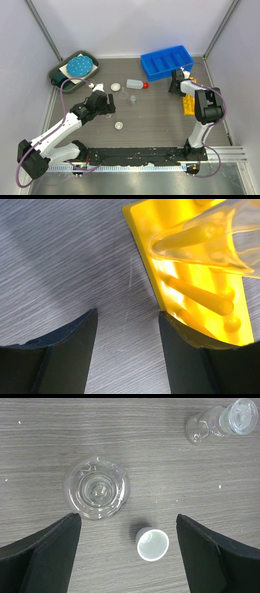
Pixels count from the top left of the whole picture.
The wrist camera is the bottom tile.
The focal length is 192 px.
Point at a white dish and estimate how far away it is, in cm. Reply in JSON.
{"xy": [152, 544], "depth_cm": 27.4}
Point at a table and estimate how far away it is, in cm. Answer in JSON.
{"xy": [24, 435], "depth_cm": 23.6}
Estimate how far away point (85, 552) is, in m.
0.276
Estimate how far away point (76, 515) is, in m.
0.139
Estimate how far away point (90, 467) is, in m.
0.208
